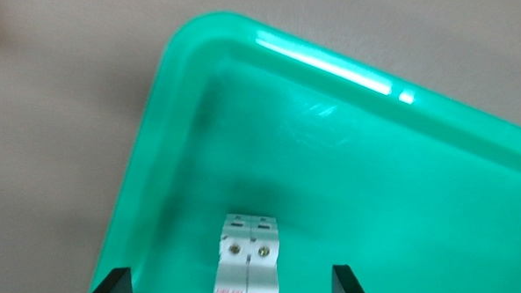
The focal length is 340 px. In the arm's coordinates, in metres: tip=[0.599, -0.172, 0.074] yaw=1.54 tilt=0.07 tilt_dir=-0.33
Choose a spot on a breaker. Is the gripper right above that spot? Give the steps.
Breaker: pixel (248, 289)
Spot straight below the gripper: (237, 233)
Offset right in the picture: about 0.008 m
Offset up in the picture: about -0.021 m
Picture right, in the arm's axes = (cos(yaw), sin(yaw)) = (cos(1.54), sin(1.54)) = (0.031, 1.000)
Picture up, in the arm's axes = (-sin(yaw), cos(yaw)) = (-1.000, 0.031)
Move = offset right * picture right + offset up * picture up = 0.008 * (0.031, 1.000) + (-0.021) * (-1.000, 0.031) = (0.021, 0.007) m
Goal = tip + move = (0.599, -0.172) + (0.021, 0.007) = (0.620, -0.165) m
Distance to move = sqrt(0.021^2 + 0.007^2) = 0.022 m
Lined up (within 0.02 m)? 0.022 >= 0.02, so no
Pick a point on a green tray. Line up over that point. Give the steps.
Green tray: pixel (393, 201)
Spot straight below the gripper: (237, 233)
Offset right in the picture: about 0.108 m
Offset up in the picture: about 0.006 m
Picture right, in the arm's axes = (cos(yaw), sin(yaw)) = (cos(1.54), sin(1.54)) = (0.031, 1.000)
Picture up, in the arm's axes = (-sin(yaw), cos(yaw)) = (-1.000, 0.031)
Move = offset right * picture right + offset up * picture up = 0.108 * (0.031, 1.000) + 0.006 * (-1.000, 0.031) = (-0.003, 0.108) m
Goal = tip + move = (0.599, -0.172) + (-0.003, 0.108) = (0.596, -0.064) m
Distance to move = sqrt((-0.003)^2 + 0.108^2) = 0.108 m
Lined up to begin with (within 0.02 m)? 0.108 >= 0.02, so no
